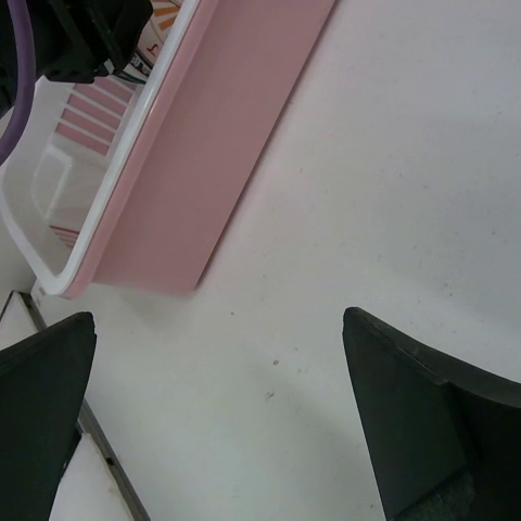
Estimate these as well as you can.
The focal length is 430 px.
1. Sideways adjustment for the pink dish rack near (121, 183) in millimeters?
left 78 mm
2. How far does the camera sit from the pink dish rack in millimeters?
322 mm
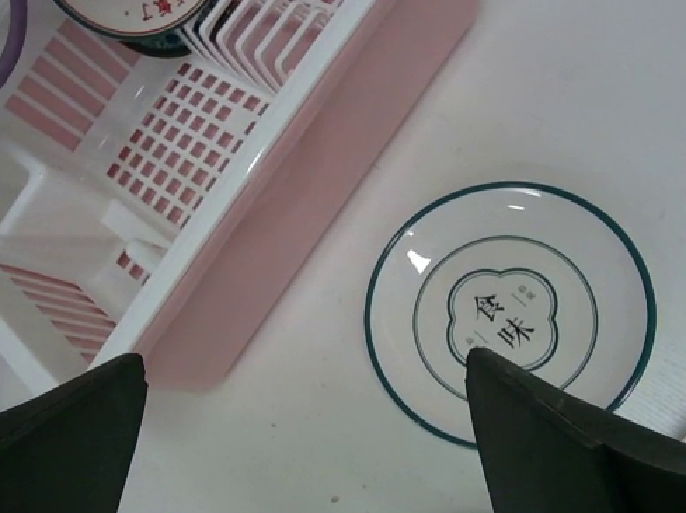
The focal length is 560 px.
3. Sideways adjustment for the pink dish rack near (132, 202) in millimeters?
left 168 mm
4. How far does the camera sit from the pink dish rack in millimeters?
505 mm
